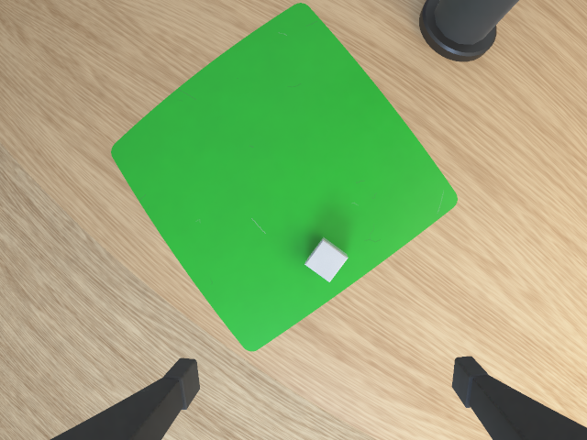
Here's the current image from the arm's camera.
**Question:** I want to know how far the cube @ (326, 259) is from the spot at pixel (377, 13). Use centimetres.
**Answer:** ~28.1 cm

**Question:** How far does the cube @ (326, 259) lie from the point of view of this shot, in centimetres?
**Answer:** ~36.2 cm

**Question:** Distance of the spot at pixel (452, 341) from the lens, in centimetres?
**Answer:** ~38.2 cm

